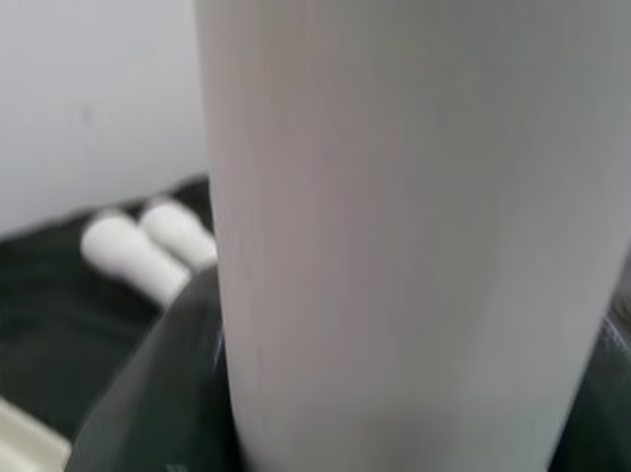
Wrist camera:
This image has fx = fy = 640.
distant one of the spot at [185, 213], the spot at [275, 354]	The spot at [185, 213]
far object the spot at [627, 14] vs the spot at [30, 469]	The spot at [30, 469]
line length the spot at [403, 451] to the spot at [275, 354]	1.4 cm
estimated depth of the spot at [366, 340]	5.2 cm
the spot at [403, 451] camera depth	5.5 cm
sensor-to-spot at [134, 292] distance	50.4 cm
